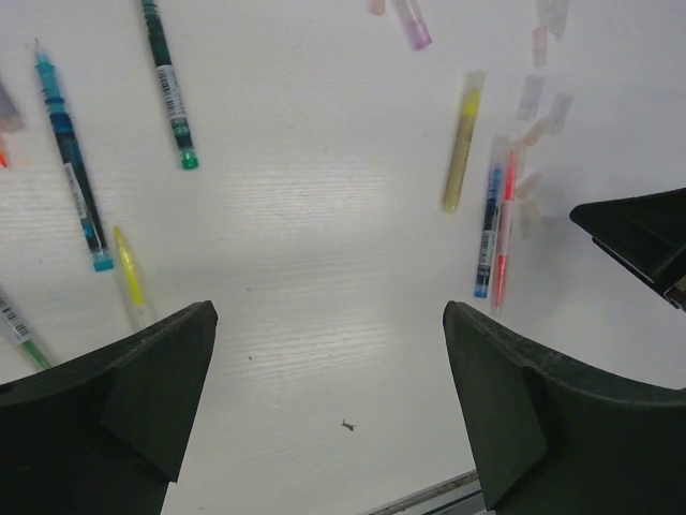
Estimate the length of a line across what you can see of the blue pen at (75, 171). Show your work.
Physical size ≈ 12.4 cm
Endpoints: (36, 40), (104, 269)
Size in pixels = √((104 - 36)² + (269 - 40)²) = 239 px
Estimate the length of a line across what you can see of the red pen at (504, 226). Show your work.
Physical size ≈ 14.4 cm
Endpoints: (496, 311), (513, 150)
Size in pixels = √((513 - 496)² + (311 - 150)²) = 162 px
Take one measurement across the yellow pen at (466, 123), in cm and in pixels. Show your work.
Physical size ≈ 12.2 cm
Endpoints: (449, 211), (477, 71)
Size in pixels = √((477 - 449)² + (211 - 71)²) = 143 px
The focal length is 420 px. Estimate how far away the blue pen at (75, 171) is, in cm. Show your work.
Depth = focal length · physical size / size in pixels = 420 · 12.4 / 239 = 21.8 cm
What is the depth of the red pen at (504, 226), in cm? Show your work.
Depth = focal length · physical size / size in pixels = 420 · 14.4 / 162 = 37.3 cm
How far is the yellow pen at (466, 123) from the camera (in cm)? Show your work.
Depth = focal length · physical size / size in pixels = 420 · 12.2 / 143 = 35.8 cm
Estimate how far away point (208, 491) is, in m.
0.264
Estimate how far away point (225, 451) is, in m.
0.268
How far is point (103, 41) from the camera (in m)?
0.230
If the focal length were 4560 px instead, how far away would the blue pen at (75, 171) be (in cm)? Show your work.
Depth = focal length · physical size / size in pixels = 4560 · 12.4 / 239 = 236.6 cm
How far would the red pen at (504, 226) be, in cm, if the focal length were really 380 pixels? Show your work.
Depth = focal length · physical size / size in pixels = 380 · 14.4 / 162 = 33.8 cm
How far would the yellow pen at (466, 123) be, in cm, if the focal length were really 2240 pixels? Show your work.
Depth = focal length · physical size / size in pixels = 2240 · 12.2 / 143 = 191.1 cm
